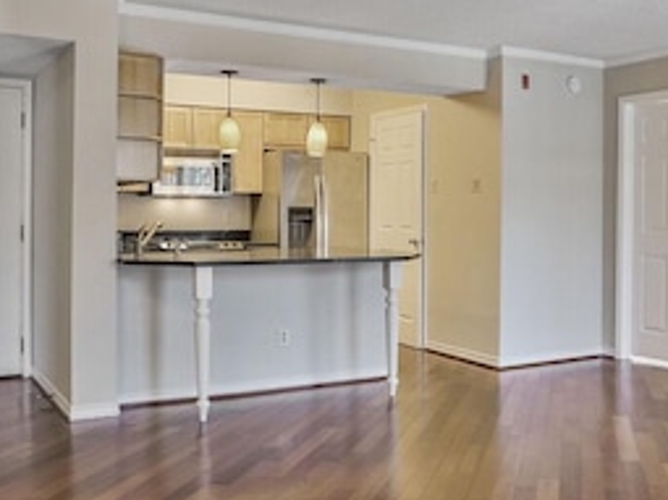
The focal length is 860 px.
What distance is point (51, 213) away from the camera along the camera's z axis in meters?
5.64

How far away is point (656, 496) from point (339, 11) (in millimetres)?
3245

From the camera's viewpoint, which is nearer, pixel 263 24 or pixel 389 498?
pixel 389 498

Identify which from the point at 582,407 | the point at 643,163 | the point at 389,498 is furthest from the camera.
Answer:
the point at 643,163

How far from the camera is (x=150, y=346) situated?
5.32 meters

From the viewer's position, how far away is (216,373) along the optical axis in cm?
544

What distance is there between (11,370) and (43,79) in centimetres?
197

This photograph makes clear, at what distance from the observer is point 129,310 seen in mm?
5261

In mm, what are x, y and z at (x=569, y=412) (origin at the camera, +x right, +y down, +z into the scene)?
(1333, 922, 4742)

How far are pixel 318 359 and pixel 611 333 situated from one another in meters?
2.30

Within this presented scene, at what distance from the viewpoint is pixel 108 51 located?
4.88 metres

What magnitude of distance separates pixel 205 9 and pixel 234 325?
188 cm

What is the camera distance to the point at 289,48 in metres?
5.53

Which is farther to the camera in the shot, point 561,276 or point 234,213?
point 234,213

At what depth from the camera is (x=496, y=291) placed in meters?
6.15

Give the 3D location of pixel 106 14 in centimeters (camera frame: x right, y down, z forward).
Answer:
(-116, -125, 487)

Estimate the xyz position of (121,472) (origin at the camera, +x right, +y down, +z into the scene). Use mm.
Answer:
(-862, 941, 3967)

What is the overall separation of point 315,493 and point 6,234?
3.60 metres

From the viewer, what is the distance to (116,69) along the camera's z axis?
4.91 metres

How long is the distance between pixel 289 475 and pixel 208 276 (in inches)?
55.1

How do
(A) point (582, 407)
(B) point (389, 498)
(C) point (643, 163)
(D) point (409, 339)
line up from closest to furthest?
1. (B) point (389, 498)
2. (A) point (582, 407)
3. (C) point (643, 163)
4. (D) point (409, 339)

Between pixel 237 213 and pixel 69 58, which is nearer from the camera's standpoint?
pixel 69 58

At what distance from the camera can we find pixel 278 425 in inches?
186
